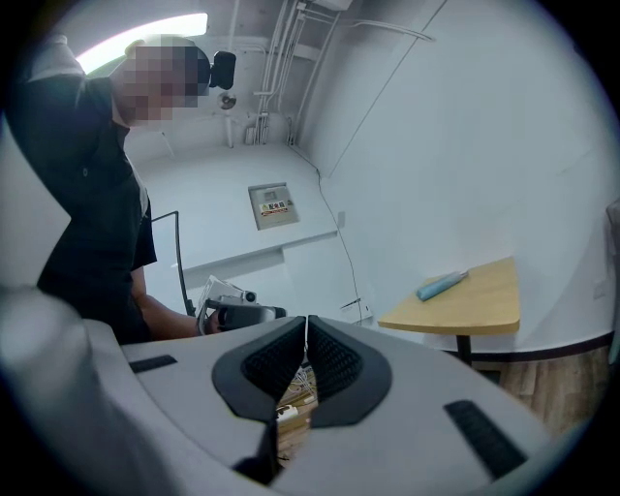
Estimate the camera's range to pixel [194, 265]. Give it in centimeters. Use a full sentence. From the viewpoint of this photo, pixel [194, 265] is 105.8 centimeters away.
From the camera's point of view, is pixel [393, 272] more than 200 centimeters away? no
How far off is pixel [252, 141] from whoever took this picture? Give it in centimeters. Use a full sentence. From the viewpoint of this photo, pixel [252, 141] is 165.0 centimeters away.
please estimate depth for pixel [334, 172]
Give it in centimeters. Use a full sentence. The range from the camera to pixel [334, 172] is 152.8 centimeters.
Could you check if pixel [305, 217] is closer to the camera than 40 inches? no
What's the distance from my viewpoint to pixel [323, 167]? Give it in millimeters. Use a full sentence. Along the camera's viewing axis, pixel [323, 167] is 1675 millimeters out.
